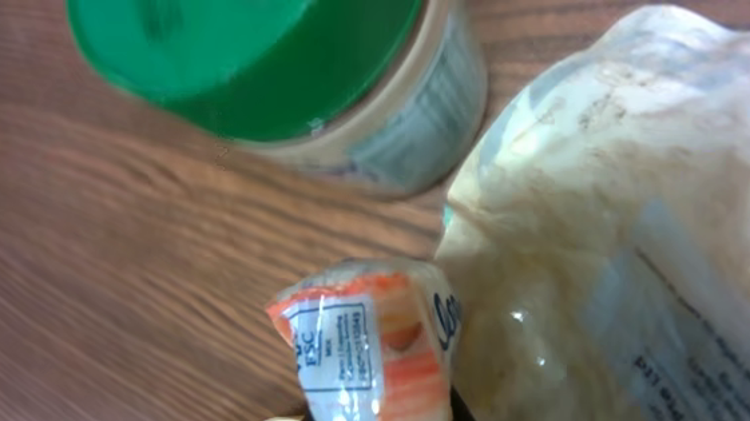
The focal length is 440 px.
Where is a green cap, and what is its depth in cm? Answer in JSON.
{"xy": [258, 67], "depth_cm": 6.4}
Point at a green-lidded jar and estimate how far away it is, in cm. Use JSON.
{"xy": [290, 74], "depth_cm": 6.7}
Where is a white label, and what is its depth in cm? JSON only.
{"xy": [727, 380], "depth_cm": 10.6}
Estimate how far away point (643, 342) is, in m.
0.11
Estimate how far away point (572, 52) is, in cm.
12.9
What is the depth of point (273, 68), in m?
0.07
